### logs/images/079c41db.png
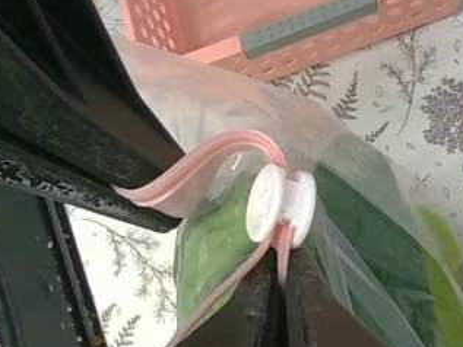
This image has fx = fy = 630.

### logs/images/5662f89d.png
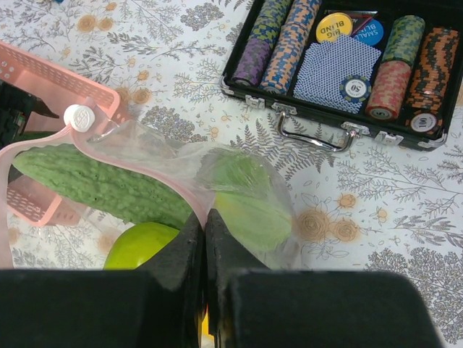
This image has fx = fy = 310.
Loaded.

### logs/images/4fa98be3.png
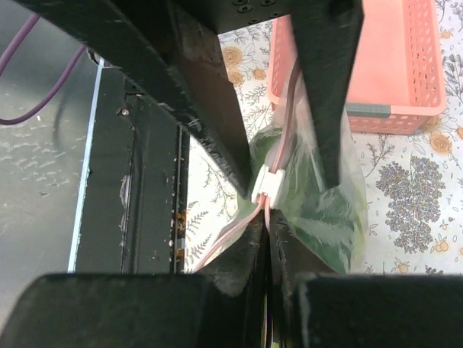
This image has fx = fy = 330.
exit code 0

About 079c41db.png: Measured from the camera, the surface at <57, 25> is 15 cm away.
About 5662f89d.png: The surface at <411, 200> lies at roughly 42 cm from the camera.
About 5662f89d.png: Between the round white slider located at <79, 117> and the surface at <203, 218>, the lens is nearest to the surface at <203, 218>.
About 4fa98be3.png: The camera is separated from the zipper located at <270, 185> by 13 cm.
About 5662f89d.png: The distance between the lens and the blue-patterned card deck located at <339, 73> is 45 cm.
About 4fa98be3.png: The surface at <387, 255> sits 39 cm from the camera.
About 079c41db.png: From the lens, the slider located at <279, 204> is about 12 cm away.
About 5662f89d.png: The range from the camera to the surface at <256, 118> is 47 cm.
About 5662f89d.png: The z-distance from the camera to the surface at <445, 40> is 43 cm.
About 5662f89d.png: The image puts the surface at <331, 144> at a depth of 44 cm.
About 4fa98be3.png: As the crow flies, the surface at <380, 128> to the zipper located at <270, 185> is 35 cm.
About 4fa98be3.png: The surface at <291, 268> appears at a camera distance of 8 cm.
